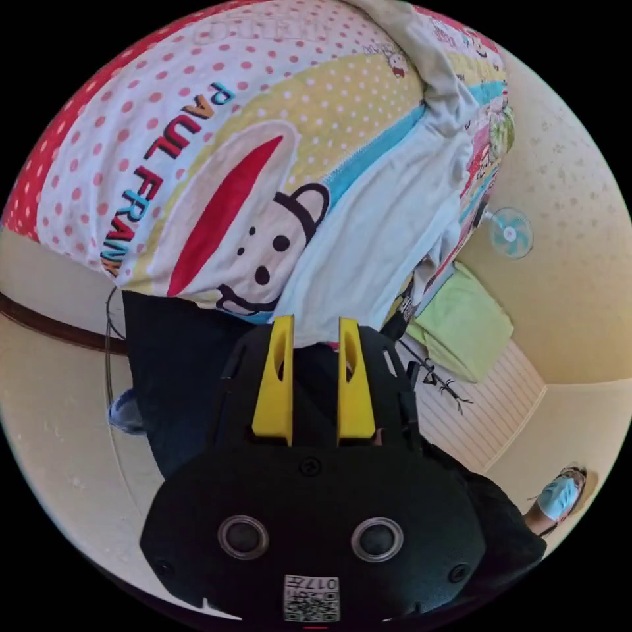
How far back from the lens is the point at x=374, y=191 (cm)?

Its depth is about 20.8 centimetres.

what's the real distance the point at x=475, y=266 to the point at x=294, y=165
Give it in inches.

~83.0 inches

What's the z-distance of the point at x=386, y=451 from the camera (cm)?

The depth is 5.0 centimetres.

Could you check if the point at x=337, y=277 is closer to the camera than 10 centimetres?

No

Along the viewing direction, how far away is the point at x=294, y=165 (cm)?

It's roughly 12.9 centimetres from the lens.

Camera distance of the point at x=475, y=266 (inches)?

The camera is 56.5 inches from the point at x=475, y=266.

